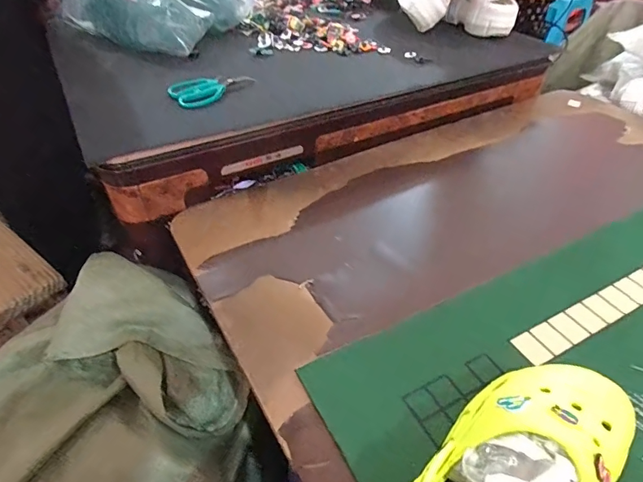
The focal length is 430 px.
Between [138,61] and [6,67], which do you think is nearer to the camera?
[138,61]

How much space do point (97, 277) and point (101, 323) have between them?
0.070 m

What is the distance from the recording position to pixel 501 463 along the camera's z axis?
306 mm

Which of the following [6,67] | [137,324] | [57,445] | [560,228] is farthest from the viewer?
[6,67]

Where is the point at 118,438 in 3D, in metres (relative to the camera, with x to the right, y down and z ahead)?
(-0.257, 0.250, 0.537)

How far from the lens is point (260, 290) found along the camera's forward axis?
0.553m

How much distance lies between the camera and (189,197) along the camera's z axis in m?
0.671

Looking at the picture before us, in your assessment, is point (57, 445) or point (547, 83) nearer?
point (57, 445)

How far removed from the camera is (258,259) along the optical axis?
59.6 cm

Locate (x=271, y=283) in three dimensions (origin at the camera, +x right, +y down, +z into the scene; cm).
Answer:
(-6.6, 5.5, 55.9)

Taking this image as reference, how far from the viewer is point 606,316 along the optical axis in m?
0.524

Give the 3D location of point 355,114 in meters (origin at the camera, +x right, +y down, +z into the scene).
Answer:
(0.059, -0.221, 0.752)

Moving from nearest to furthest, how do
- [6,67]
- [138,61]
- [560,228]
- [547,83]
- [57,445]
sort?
[57,445] < [560,228] < [138,61] < [6,67] < [547,83]

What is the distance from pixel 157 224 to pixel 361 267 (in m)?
0.326

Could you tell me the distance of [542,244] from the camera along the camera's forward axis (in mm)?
672

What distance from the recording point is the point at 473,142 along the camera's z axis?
0.837 m

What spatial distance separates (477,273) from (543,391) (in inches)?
11.14

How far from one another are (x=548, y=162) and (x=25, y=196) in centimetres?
149.7

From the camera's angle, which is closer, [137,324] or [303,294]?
[303,294]

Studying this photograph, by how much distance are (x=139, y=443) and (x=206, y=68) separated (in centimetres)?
63.6

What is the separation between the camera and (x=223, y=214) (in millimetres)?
669

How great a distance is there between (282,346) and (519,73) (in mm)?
791

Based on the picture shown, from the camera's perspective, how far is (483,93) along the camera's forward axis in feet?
2.976
